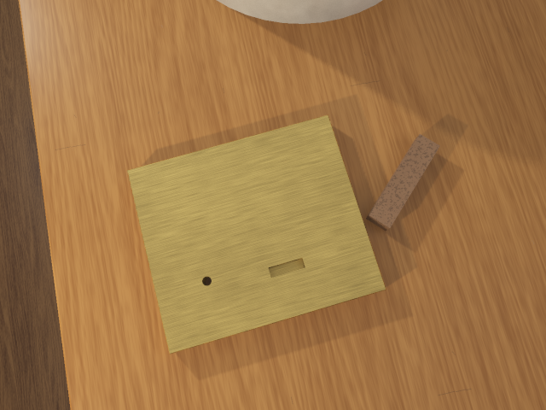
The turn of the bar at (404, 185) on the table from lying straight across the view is 57°.
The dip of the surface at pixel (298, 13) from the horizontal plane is 89°.
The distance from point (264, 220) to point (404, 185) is 11 cm.
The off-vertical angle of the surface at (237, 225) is 90°.
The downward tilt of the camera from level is 78°.
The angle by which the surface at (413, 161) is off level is 0°.
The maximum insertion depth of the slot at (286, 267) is 1 cm.
